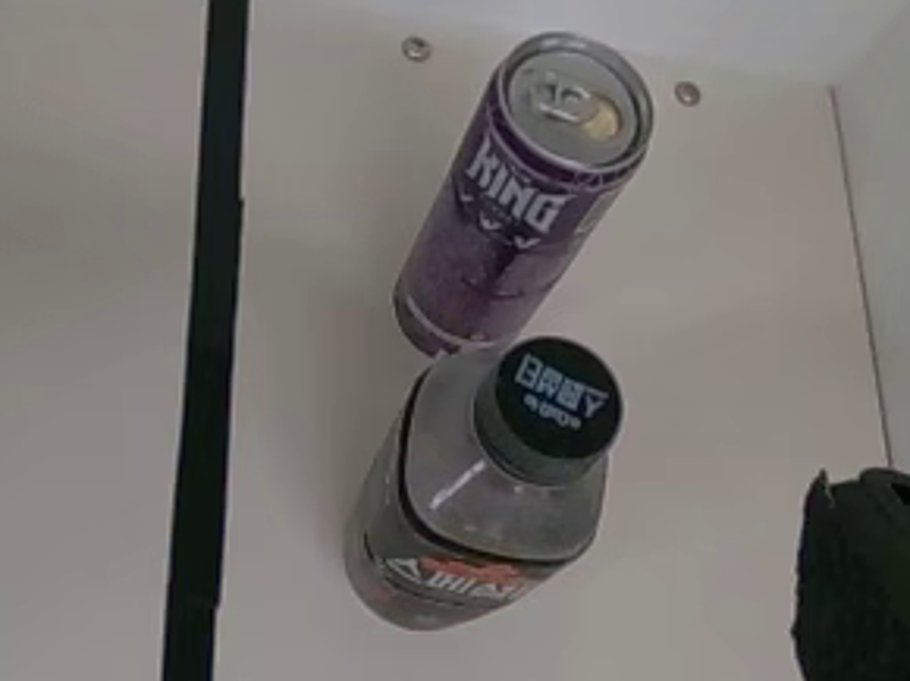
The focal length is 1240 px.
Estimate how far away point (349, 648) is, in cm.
47.3
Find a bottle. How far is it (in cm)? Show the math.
Pixel: (481, 497)
Opposite edges: (391, 436), (590, 536)
Size in the image = √((590 - 391)² + (536 - 436)²) = 223 px
True size ≈ 6.9 cm
Distance = focal length · true size / size in the image = 1240 · 6.9 / 223 = 38.4 cm
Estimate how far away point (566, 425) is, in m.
0.34
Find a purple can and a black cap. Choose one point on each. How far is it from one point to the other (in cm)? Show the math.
Purple can: pixel (560, 133), depth ≈ 40.0 cm
Black cap: pixel (550, 409), depth ≈ 34.5 cm
Gap in the image plane ≈ 9.1 cm
Depth gap = 40.0 - 34.5 = 5.5 cm
Straight-line distance = √(gap in the image plane² + depth gap²) = √(9.1² + 5.5²) = 10.6 cm
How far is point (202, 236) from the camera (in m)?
0.52
